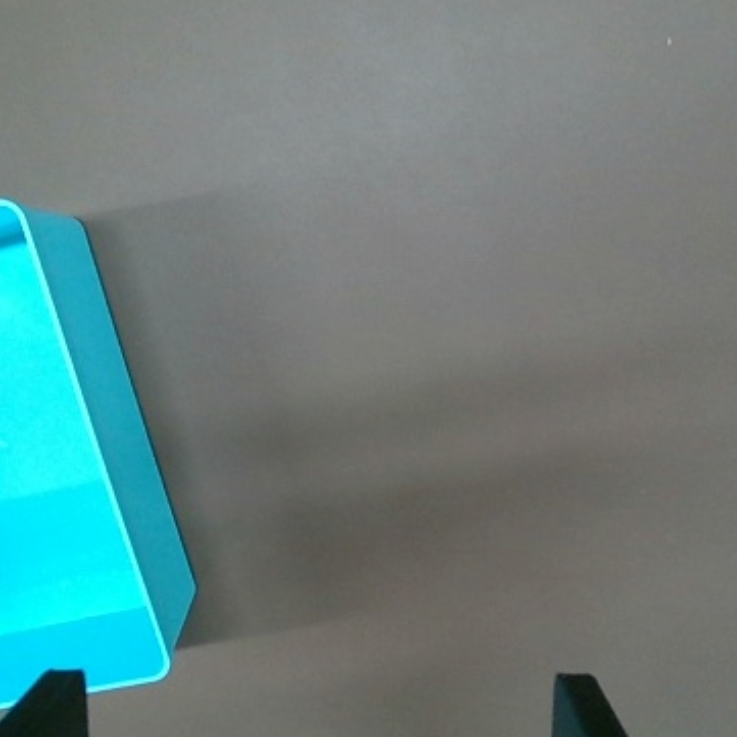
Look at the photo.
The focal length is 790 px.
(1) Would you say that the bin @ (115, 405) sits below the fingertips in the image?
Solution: No.
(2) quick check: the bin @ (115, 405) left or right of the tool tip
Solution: It's left for the bin @ (115, 405).
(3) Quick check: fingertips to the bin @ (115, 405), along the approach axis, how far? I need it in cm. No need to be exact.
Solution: 38 centimetres or so.
